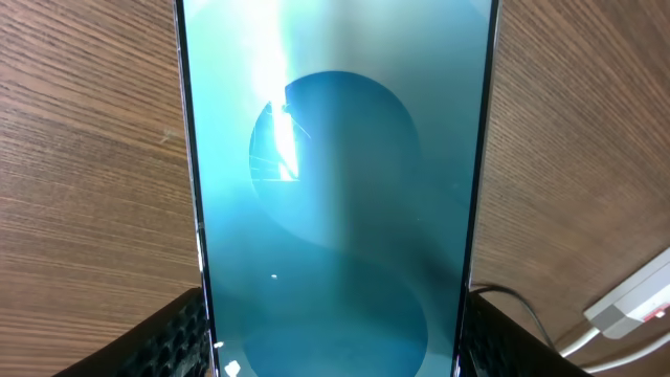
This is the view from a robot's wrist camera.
the phone near (335, 189) target offset from the gripper tips ... right by 0.001 m, then up by 0.036 m, then forward by 0.004 m
